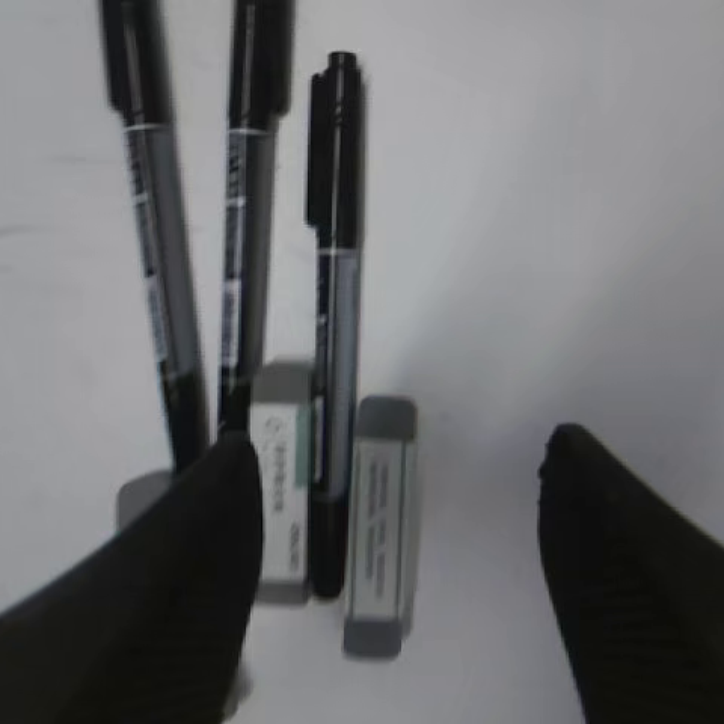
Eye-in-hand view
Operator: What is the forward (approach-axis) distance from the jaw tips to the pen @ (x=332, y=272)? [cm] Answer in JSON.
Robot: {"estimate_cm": 8.2}
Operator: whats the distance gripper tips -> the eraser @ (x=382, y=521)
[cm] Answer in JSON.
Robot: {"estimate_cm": 7.2}
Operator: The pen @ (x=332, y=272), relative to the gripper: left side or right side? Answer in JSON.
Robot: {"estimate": "left"}
